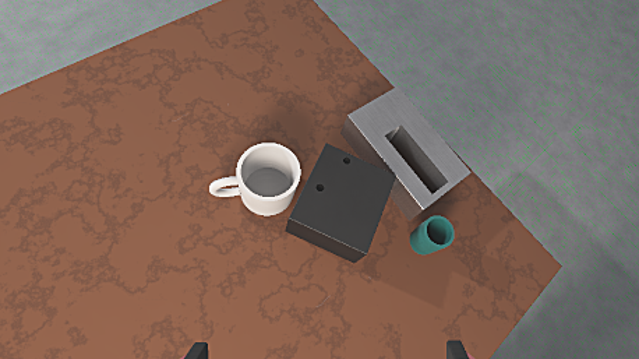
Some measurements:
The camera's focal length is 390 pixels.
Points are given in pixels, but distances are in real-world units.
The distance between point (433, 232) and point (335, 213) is 15.2 centimetres.
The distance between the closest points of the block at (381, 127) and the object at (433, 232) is 1.2 centimetres.
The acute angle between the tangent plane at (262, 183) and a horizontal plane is 0°.
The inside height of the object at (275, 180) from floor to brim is 6.1 centimetres.
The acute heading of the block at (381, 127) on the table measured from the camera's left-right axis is 54°.
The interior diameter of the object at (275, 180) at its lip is 6.3 centimetres.
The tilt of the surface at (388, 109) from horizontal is 0°.
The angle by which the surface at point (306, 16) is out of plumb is 90°.
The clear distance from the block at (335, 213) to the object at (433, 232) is 5.5 centimetres.
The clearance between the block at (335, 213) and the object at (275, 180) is 0.8 centimetres.
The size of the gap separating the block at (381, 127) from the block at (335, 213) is 0.6 centimetres.
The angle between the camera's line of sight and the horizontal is 68°.
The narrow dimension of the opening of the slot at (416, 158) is 3.2 centimetres.
